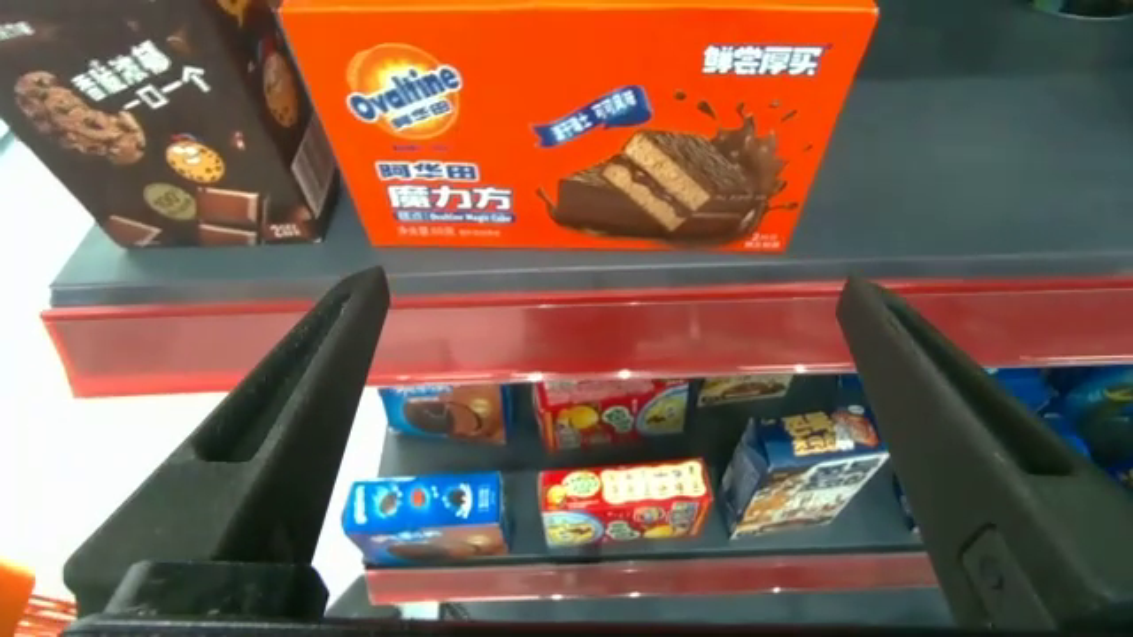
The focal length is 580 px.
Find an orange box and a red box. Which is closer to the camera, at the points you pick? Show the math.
Orange box: at (592, 124), depth ≈ 18.8 cm
Red box: at (624, 503), depth ≈ 48.0 cm
Compare the depths: 18.8 < 48.0
Closer to the camera: orange box
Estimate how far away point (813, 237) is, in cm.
23.1
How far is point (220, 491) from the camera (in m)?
0.074
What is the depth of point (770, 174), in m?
0.199
